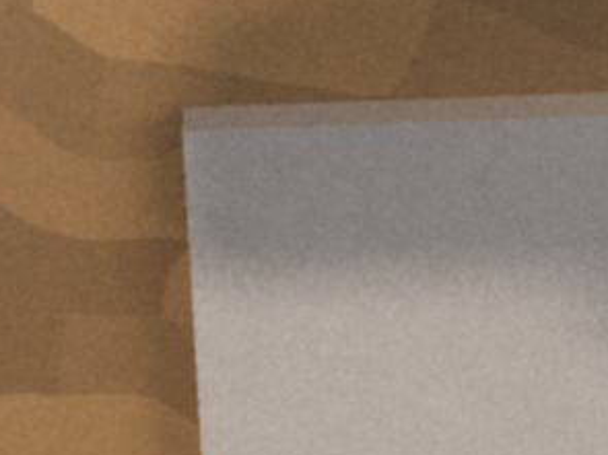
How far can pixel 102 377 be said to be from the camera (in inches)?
9.21

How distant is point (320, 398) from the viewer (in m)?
0.228

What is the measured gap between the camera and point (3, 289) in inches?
8.77

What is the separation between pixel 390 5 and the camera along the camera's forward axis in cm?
20.0

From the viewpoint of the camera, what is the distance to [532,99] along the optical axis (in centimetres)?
20.8
